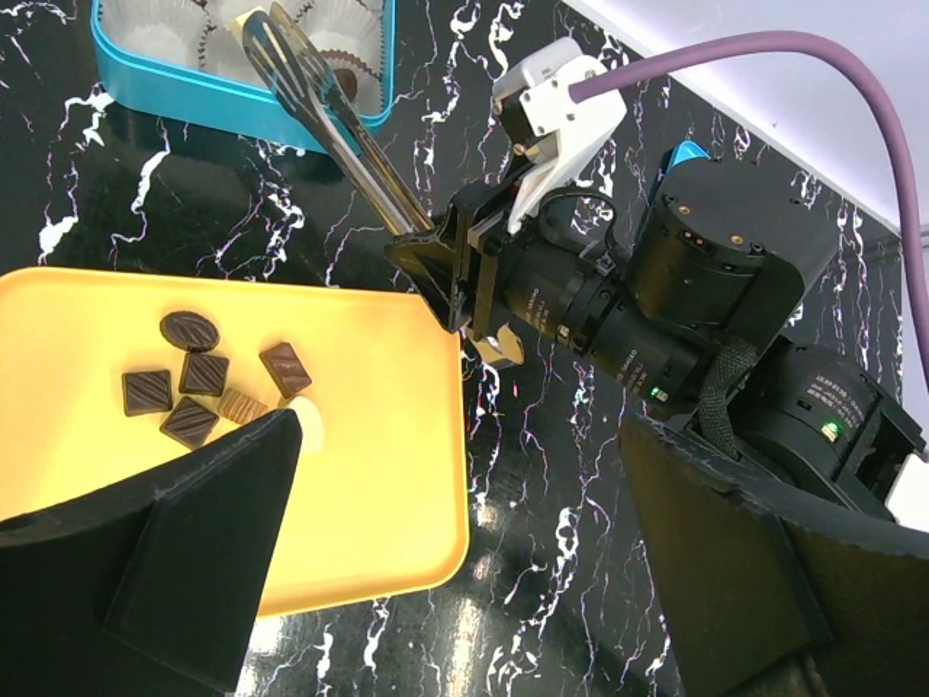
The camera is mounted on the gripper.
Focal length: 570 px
Measured against the claw, the teal box at <150, 86> lies left.
Along the gripper's pointing direction, the ridged brown chocolate at <185, 330> lies ahead of the fingertips by 0.16 m.
Measured along the approach axis, the fingertips are short of the orange tray at <375, 519> by 0.09 m.
The teal box at <150, 86> lies ahead of the gripper tips, along the gripper axis, by 0.27 m.
The lateral move that lines the hand up with the orange tray at <375, 519> is 0.07 m to the left.
